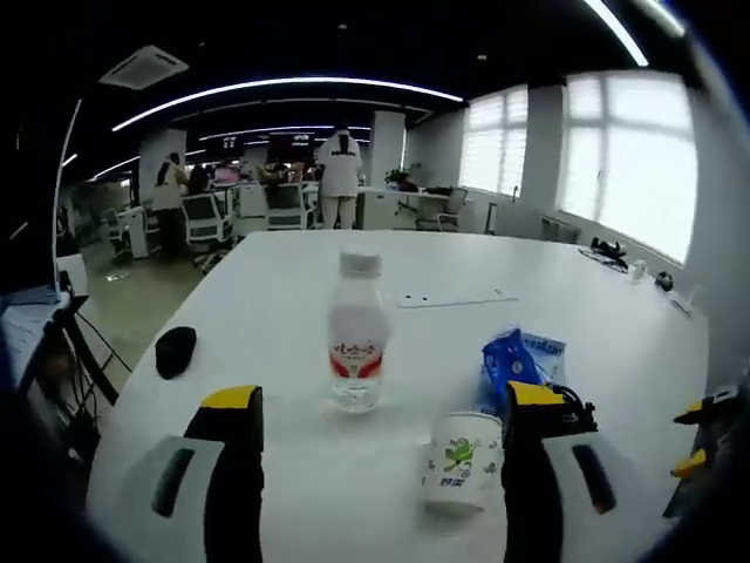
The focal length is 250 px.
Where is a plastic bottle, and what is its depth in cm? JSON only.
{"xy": [358, 319], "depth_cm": 18.9}
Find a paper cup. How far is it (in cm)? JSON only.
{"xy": [464, 458], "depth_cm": 14.1}
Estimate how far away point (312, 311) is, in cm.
42.2
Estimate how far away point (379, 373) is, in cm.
21.6
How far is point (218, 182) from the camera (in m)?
2.568
